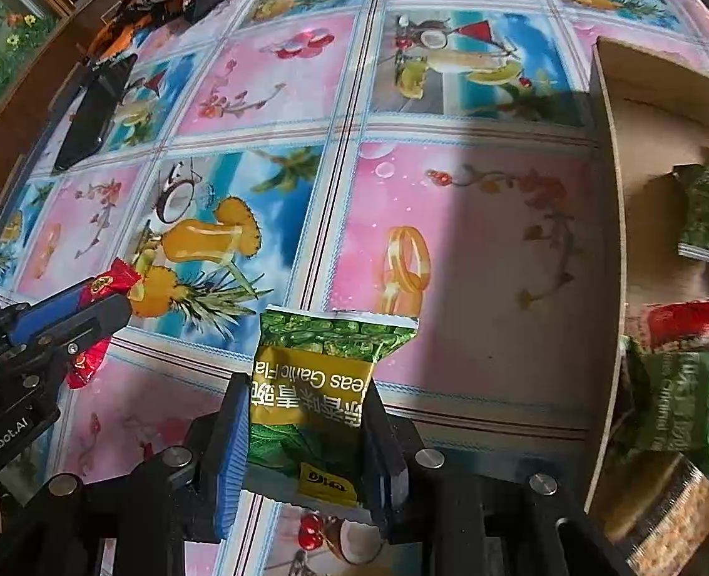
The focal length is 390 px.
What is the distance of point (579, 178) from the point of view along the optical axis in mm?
166

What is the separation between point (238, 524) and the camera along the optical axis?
0.478 ft

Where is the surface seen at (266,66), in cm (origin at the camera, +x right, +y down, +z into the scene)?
(-6.2, -17.1, 25.5)

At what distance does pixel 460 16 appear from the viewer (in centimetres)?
22.8

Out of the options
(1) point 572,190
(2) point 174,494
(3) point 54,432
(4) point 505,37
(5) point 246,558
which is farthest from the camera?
(4) point 505,37

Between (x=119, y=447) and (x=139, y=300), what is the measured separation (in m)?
0.089

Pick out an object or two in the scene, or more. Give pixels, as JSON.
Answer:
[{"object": "box", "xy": [650, 211]}]

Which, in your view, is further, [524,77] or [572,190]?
[524,77]

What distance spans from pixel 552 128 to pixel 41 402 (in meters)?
0.267

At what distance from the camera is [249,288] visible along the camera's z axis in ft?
0.615

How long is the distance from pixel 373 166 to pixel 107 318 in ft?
0.500

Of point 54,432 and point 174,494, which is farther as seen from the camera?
point 54,432

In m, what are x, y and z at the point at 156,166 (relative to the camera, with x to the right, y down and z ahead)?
(-0.143, -0.090, 0.245)

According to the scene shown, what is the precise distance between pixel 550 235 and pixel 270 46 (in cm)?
25.6

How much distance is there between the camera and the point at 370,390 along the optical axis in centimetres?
10.6

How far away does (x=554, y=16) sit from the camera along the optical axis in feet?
0.690

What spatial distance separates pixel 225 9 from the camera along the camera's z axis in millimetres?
327

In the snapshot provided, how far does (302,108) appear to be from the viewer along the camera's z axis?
0.740 ft
